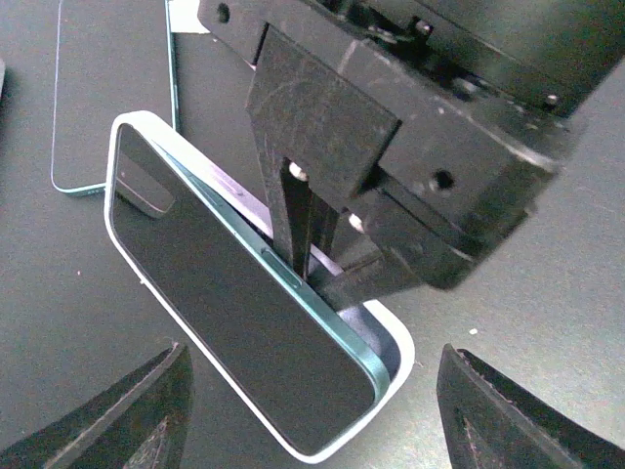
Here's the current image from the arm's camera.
farther from camera: the surface at (x=474, y=63) than the surface at (x=575, y=193)? Reply YES or NO.
NO.
farther from camera: the surface at (x=286, y=81) than the surface at (x=81, y=22)? Reply YES or NO.
NO.
farther from camera: the surface at (x=491, y=25) than the surface at (x=164, y=134)? Reply YES or NO.
NO.
Along the viewing direction, how far away is the surface at (x=388, y=199)? A rough figure will do.
69 mm.
How far does the surface at (x=575, y=193) sit from the surface at (x=474, y=63)? A rough figure will do.
164 mm.
